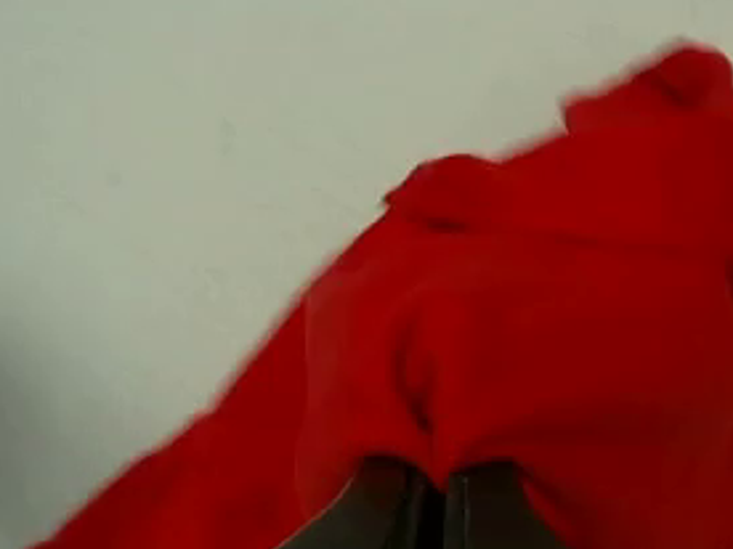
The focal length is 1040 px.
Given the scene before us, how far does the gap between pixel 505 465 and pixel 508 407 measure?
0.011 m

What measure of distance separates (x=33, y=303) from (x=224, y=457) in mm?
181

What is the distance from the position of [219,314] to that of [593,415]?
0.308m

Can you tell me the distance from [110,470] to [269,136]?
15.5 cm

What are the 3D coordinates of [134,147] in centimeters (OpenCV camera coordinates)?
(-10.0, -5.5, 47.4)

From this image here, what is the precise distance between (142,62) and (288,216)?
11.7 centimetres

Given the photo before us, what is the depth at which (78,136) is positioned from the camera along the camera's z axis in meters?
0.497

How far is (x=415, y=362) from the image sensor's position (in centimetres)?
13.4

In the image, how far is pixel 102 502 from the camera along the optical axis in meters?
0.414

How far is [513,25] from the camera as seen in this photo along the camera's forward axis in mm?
374

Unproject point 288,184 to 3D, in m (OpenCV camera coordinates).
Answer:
(-0.030, -0.035, 0.421)

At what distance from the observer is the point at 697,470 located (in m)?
0.151

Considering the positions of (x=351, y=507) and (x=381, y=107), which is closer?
(x=351, y=507)

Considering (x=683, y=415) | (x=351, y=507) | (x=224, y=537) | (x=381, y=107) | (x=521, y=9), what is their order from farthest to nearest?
(x=381, y=107) → (x=521, y=9) → (x=224, y=537) → (x=683, y=415) → (x=351, y=507)

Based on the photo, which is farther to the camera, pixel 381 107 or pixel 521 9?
pixel 381 107

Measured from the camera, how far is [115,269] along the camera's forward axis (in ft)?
1.533

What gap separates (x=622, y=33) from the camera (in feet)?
1.145

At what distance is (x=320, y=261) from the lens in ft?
1.328

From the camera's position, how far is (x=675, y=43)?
1.106 ft

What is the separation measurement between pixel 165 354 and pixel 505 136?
17.2 cm

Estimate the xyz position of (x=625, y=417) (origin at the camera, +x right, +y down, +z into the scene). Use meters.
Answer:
(0.035, 0.020, 0.138)

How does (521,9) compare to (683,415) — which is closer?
(683,415)

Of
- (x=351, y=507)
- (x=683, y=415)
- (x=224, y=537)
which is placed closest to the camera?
(x=351, y=507)
